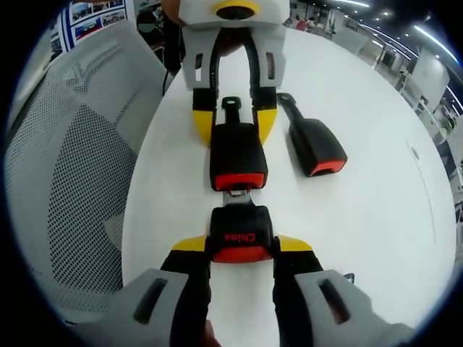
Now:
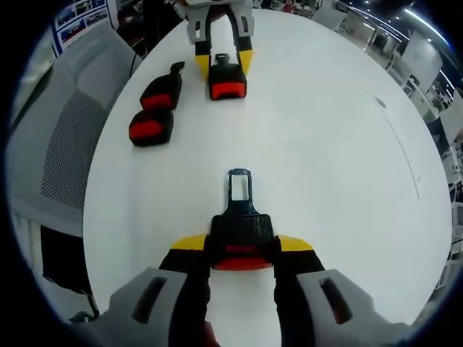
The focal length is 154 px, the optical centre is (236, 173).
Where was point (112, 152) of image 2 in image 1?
[162, 236]
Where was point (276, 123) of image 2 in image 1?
[361, 206]
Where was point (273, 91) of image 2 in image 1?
[351, 158]
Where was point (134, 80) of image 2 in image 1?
[170, 105]
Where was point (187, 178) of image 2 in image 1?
hidden
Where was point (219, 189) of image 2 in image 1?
hidden
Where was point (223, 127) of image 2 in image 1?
[322, 216]
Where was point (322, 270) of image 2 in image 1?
on the gripper
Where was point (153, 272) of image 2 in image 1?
on the gripper
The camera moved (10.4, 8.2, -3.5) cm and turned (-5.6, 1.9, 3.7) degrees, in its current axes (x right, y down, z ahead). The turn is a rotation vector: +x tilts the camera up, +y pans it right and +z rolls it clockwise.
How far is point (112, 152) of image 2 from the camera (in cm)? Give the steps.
In image 1: (162, 236)
Lens distortion: too large to triangulate
Depth by eye ≈ 16.5 cm
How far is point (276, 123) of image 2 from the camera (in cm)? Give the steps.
In image 1: (361, 206)
Lens distortion: too large to triangulate
Depth by eye ≈ 18.7 cm
